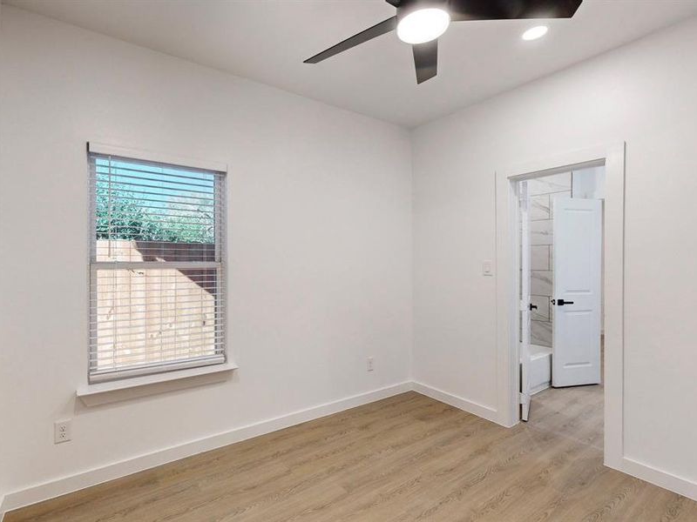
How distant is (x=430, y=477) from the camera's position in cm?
242

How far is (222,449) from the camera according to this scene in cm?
279

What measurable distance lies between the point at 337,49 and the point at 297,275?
1.86 meters

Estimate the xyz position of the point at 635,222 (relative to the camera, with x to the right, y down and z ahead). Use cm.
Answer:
(180, -24, 235)

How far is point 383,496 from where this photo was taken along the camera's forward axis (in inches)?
88.1

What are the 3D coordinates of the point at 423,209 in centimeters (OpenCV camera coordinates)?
(77, -53, 387)

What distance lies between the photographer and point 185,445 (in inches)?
106

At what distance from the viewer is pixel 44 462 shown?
224cm

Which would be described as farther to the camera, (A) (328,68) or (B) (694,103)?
(A) (328,68)

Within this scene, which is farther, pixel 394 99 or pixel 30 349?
pixel 394 99

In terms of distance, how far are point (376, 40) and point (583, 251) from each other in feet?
10.5

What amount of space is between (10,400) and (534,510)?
292 centimetres

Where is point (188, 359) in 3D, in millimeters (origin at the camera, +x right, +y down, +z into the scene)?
(-1119, 694, 2739)

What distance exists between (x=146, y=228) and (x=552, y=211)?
393 cm

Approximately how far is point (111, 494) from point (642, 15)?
4068 millimetres

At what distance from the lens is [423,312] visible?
389 centimetres

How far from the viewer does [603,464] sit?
2.49 meters

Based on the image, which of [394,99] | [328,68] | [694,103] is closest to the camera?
[694,103]

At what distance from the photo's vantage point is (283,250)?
3.13 metres

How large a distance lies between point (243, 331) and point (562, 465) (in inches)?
94.4

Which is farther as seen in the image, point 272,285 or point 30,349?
point 272,285

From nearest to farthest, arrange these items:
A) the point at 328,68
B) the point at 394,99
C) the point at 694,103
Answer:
the point at 694,103, the point at 328,68, the point at 394,99

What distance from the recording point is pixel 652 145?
2.28 metres
